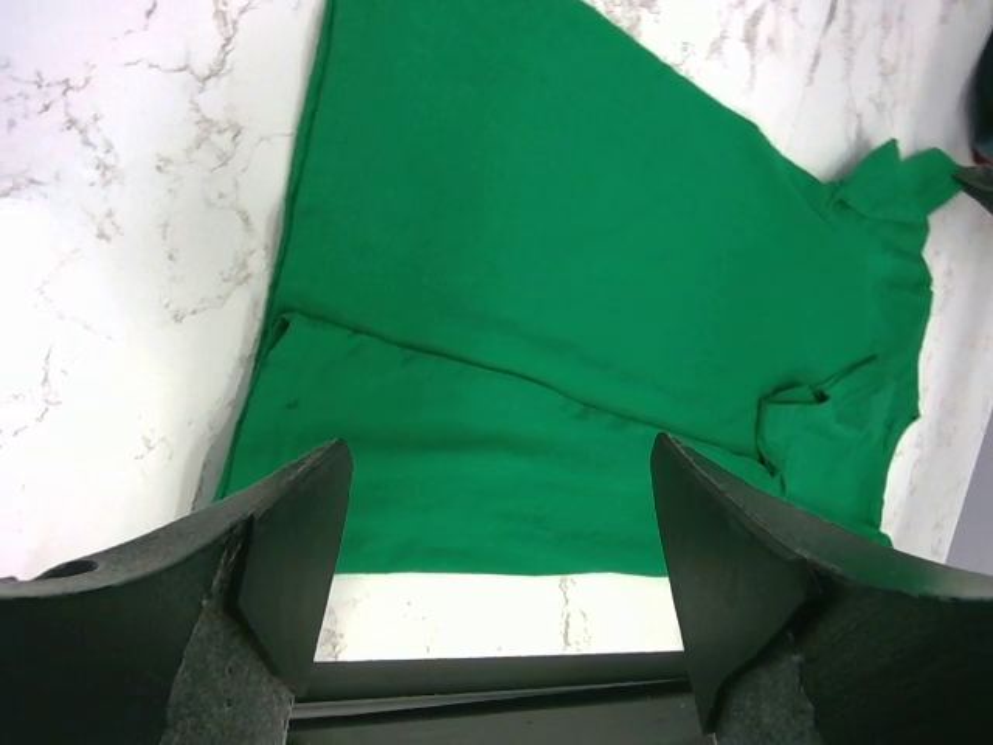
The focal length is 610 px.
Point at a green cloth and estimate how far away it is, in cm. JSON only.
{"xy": [553, 263], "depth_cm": 33.8}
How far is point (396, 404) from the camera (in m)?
0.297
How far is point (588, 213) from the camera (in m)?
0.345
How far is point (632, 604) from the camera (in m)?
0.428
